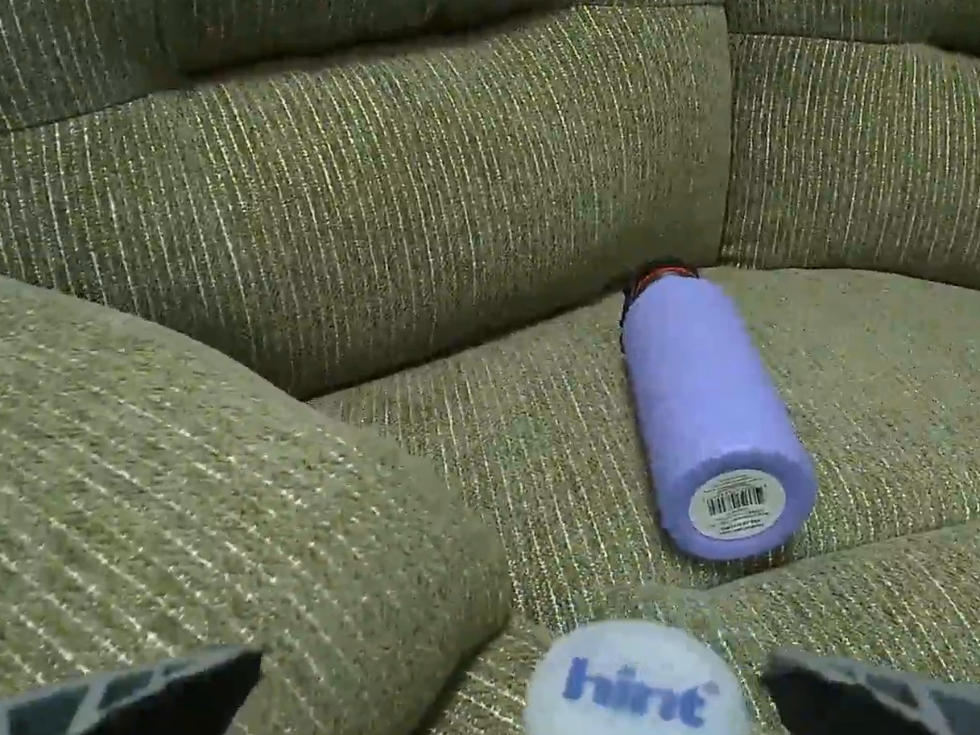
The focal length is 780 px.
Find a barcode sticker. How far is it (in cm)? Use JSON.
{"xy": [737, 503], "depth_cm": 36.1}
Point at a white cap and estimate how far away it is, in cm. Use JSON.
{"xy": [636, 714], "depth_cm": 11.5}
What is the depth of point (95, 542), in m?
0.191
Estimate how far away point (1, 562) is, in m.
0.182
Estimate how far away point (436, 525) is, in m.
0.241
